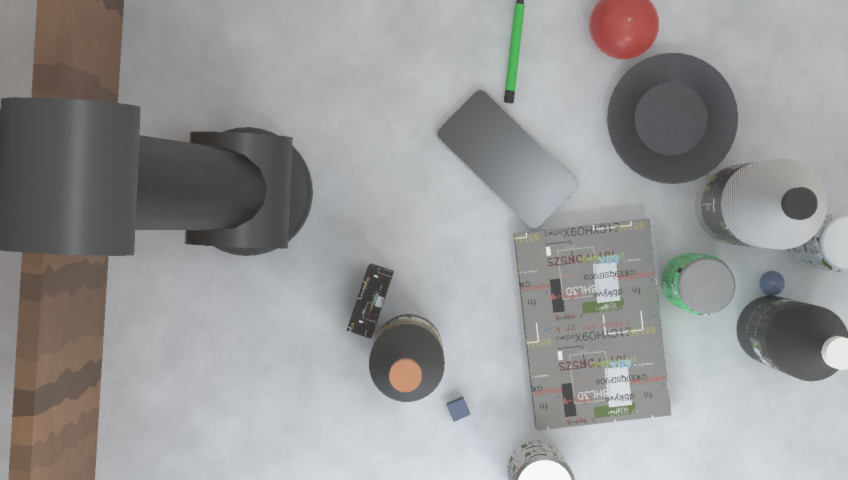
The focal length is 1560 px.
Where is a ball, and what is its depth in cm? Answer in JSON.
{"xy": [772, 283], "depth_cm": 171.7}
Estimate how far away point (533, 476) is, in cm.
162.6
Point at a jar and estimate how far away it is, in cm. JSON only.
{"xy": [698, 283], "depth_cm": 162.9}
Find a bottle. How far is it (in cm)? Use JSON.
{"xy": [762, 204], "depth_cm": 147.7}
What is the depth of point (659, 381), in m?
1.721
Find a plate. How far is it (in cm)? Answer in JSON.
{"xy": [672, 118], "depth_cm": 173.7}
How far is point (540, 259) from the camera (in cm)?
171.9
